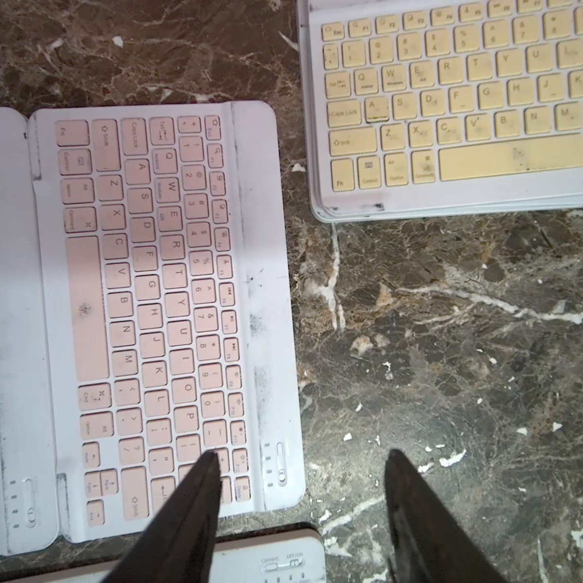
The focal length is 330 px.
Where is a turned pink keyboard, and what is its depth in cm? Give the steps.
Location: (150, 241)
Endpoints: (72, 323), (238, 311)
Apparent size = sqrt((238 - 72)^2 + (323 - 311)^2) = 166 px
Actual size ≈ 10.0 cm
Distance = focal length * actual size / apparent size = 330 * 10.0 / 166 = 19.9 cm
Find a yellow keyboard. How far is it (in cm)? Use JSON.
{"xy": [497, 88], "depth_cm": 22.6}
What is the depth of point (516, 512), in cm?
24.1
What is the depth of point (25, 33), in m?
0.200
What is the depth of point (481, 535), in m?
0.237
